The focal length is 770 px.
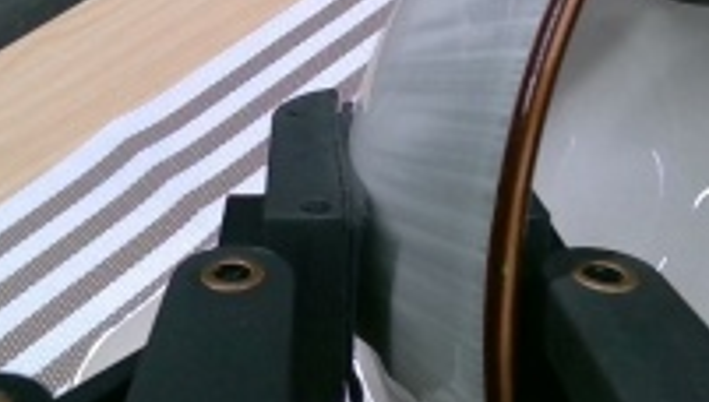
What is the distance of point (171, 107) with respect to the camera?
343 mm

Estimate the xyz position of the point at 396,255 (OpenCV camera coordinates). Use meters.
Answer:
(0.004, 0.006, 0.082)

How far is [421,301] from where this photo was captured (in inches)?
3.09

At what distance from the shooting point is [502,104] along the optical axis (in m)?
0.07

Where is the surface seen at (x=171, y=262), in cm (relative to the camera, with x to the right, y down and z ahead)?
(-7.0, 2.3, 29.0)

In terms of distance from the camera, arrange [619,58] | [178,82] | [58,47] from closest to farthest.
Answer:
[619,58] → [178,82] → [58,47]

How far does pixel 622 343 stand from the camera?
0.06 metres

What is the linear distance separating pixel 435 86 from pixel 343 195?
0.02m

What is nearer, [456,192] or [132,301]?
[456,192]

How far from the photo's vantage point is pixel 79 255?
297 millimetres

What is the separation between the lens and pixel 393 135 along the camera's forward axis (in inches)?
3.34

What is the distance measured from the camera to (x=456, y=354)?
7.5 cm

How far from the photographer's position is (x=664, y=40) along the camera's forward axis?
0.15 m

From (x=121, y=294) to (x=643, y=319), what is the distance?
0.24 meters

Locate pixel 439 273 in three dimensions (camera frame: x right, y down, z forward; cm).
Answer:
(0.8, 0.7, 7.6)

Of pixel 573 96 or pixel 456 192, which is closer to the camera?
pixel 456 192

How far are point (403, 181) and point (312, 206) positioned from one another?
10 mm

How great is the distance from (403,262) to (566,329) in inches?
0.74

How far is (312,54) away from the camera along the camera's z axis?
0.35 m

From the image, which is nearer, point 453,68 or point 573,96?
point 453,68

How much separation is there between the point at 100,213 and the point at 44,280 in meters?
0.03

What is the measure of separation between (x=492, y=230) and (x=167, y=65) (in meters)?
0.32

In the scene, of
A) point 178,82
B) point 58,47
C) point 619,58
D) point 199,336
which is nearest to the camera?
point 199,336
